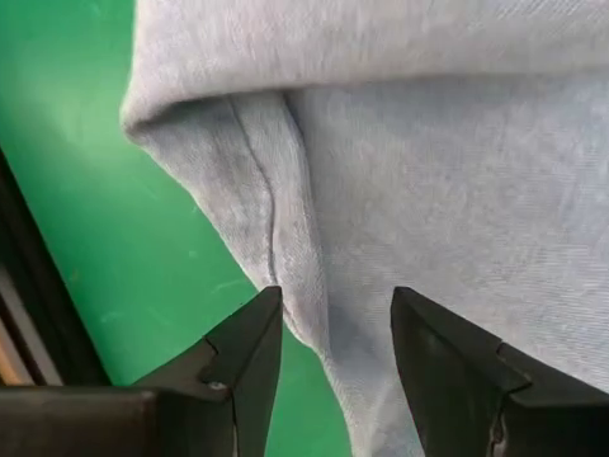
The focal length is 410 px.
Find which of point [173, 165] and point [81, 300] lies farther from the camera. point [81, 300]
What's the camera depth reading for point [608, 384]? 5.3 in
Camera-to-point [475, 227] range? 5.1 in
Give me the direct distance from point [298, 382] to point [475, 227]. 3.5 in
